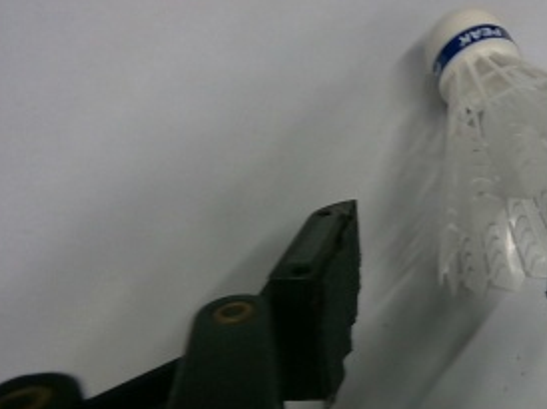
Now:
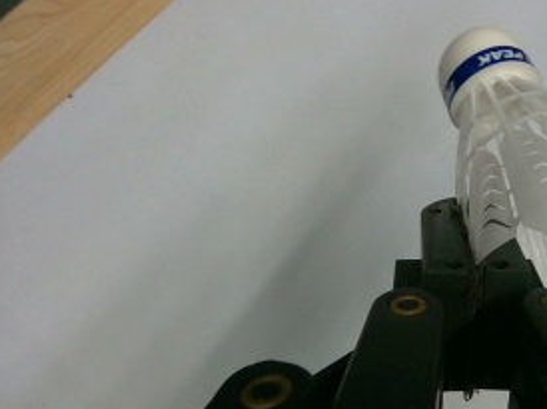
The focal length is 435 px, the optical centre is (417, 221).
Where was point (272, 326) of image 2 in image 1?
out of view
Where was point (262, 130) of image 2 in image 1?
[178, 159]
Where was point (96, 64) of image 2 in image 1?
out of view
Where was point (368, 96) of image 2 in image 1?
[392, 101]
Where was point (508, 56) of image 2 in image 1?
moved
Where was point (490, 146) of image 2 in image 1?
moved
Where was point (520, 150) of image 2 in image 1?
moved
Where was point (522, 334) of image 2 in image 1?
on the gripper
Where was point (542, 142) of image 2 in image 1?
moved
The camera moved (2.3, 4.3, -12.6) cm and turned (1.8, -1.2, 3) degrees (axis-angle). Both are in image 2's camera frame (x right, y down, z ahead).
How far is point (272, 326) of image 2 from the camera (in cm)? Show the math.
Match in image 1: out of view, so can't triangulate
Estimated depth ≈ 22.6 cm
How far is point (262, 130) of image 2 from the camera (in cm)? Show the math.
Match in image 1: (178, 159)
Lens distortion: small
Without the rotation = (178, 159) rotated by (-1.8, 1.2, -3) degrees = (188, 186)
Shift in x = 188 - 262 = -74 px
Pixels from centre = 188 - 417 = -229 px
Depth = (focal length · move right - pixels from centre · move ahead) / shift = (435 · 2.3 - (-229) · (-12.6)) / (-74) = (1000.5 - 2885.4) / (-74) = -1884.9 / (-74) = 25.5 cm
